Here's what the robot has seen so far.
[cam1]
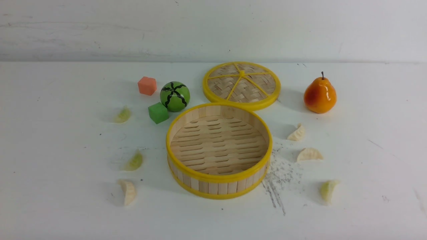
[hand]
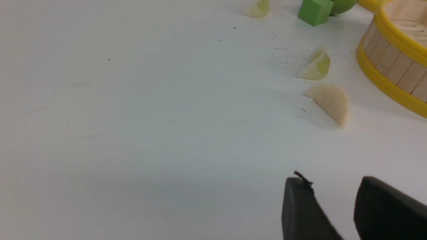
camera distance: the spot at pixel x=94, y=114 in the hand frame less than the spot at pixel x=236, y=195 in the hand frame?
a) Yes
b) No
b)
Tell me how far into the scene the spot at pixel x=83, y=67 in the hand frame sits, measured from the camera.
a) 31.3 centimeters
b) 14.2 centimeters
a)
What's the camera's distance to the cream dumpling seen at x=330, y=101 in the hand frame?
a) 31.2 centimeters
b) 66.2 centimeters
a)
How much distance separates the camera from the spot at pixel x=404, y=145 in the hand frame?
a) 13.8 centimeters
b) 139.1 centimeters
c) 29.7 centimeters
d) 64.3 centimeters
c)
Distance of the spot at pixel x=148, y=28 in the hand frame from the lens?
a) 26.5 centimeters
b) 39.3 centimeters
b)
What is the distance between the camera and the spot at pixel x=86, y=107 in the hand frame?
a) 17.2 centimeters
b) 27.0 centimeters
b)
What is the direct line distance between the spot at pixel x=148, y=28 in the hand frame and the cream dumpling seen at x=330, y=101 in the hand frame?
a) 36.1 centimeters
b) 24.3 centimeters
b)
